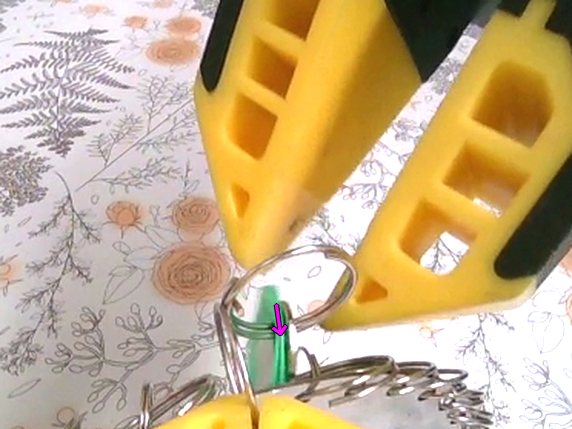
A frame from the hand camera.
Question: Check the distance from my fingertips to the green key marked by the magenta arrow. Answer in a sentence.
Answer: From the end effector fingertips to the green key marked by the magenta arrow it is 2 cm.

